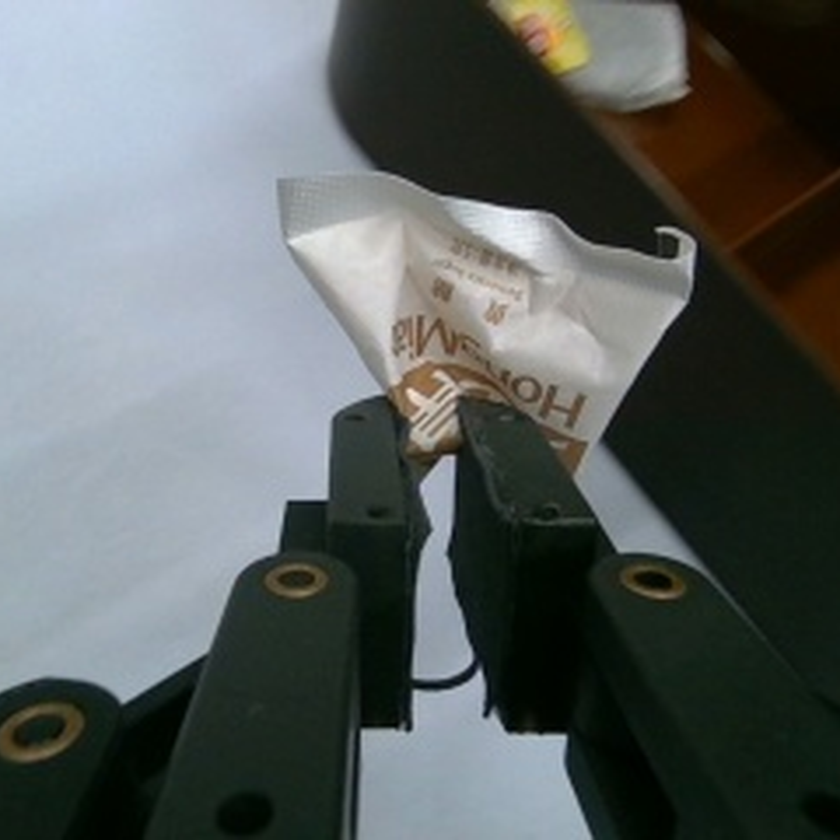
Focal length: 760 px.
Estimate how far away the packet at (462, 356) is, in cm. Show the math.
Physical span ≈ 3.2 cm
Endpoints: (444, 453), (490, 209)
Apparent span = √((490 - 444)² + (453 - 209)²) = 248 px
Depth = focal length · physical span / apparent span = 760 · 3.2 / 248 = 9.8 cm
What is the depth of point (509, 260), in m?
0.100
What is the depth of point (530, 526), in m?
0.073
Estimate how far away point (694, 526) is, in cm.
16.5
